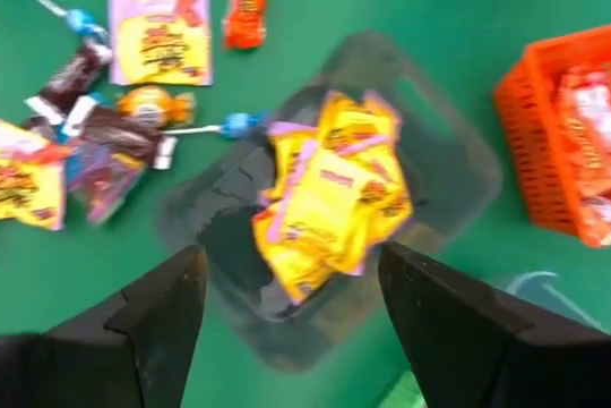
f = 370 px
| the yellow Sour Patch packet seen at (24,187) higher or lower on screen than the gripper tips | Higher. |
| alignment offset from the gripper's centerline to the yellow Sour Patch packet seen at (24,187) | Left by 7.3 inches and down by 1.2 inches. |
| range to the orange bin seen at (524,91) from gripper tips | 11.0 inches. |
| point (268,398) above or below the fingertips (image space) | Below. |
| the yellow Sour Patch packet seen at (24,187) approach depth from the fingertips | 6.5 inches. |
